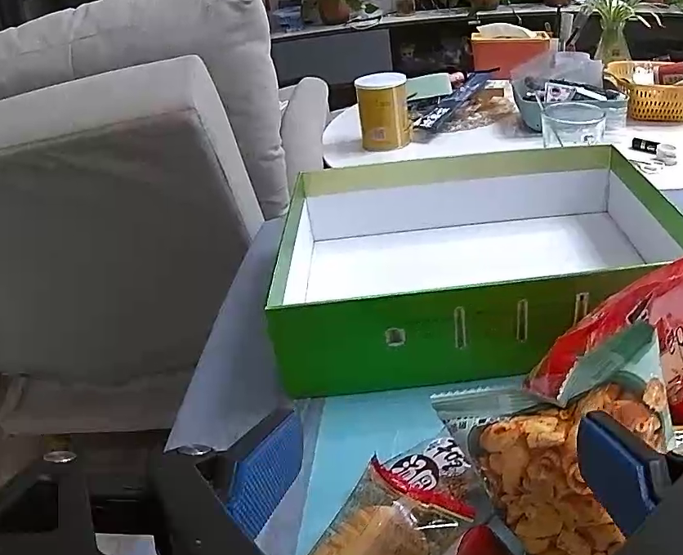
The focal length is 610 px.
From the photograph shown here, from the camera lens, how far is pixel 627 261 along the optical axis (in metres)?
0.44

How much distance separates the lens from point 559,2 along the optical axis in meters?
2.23

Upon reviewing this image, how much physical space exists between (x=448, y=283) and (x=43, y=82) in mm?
437

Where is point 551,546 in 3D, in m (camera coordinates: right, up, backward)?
(0.070, -0.094, -0.188)

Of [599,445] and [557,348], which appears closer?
[599,445]

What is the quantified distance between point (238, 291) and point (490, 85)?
0.78 meters

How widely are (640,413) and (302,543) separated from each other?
178mm

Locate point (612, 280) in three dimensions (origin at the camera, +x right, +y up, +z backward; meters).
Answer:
(0.154, -0.002, -0.327)

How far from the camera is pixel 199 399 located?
1.275 ft

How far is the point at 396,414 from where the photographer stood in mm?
351

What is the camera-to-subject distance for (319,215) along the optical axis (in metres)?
0.53

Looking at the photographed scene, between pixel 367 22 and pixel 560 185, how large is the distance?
1.97 m

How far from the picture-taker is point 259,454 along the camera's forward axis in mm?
115

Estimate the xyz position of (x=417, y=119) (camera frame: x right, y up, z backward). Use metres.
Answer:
(0.126, 0.270, -1.022)

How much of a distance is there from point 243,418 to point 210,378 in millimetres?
51

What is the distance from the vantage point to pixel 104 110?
1.601ft

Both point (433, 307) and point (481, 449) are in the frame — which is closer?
point (481, 449)

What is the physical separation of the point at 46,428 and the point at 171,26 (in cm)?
68.5

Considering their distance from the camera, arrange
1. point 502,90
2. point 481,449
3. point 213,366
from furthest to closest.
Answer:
point 502,90
point 213,366
point 481,449

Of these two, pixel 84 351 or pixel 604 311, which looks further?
pixel 84 351

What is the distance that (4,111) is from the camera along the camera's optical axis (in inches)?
20.10

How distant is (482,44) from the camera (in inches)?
48.78

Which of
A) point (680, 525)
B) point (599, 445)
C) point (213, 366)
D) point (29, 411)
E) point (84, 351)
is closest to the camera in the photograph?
point (680, 525)
